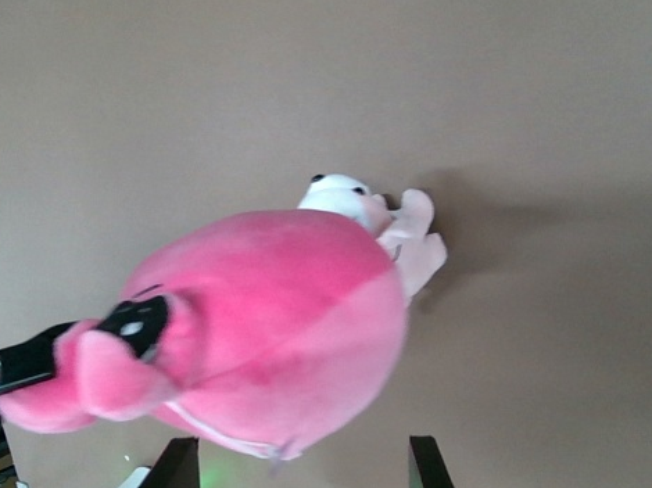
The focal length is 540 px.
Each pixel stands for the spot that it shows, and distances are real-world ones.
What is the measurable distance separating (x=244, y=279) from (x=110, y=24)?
758 millimetres

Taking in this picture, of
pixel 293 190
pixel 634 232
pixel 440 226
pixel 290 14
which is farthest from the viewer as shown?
pixel 293 190

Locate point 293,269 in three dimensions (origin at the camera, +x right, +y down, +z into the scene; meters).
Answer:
(-0.016, 0.013, 0.268)

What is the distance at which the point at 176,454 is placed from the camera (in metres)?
0.142

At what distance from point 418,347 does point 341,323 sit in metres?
0.421

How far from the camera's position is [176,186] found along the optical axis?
853 mm

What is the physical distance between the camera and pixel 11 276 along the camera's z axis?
1.251 metres

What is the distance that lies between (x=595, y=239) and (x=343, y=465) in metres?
0.486

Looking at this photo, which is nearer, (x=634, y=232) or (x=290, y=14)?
(x=634, y=232)

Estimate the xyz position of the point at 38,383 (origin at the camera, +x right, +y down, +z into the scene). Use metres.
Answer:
(-0.185, 0.090, 0.344)

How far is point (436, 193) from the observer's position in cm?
60.6

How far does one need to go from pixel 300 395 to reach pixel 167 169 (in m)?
0.671

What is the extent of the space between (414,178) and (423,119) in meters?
0.066

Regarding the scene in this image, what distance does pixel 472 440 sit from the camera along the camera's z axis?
0.649 m

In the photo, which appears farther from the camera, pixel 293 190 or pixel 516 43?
pixel 293 190

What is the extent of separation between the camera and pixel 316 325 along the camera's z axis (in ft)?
0.856

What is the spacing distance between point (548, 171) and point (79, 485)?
1.324 meters

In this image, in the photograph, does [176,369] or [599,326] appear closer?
[176,369]

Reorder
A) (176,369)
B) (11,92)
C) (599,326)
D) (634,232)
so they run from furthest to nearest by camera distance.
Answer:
(11,92), (599,326), (634,232), (176,369)

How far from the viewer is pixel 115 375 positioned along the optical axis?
23.5 cm

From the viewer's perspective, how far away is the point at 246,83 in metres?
0.728

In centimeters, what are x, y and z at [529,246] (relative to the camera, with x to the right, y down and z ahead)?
(21.4, 0.2, 56.0)

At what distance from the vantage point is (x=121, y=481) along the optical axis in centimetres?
118.4
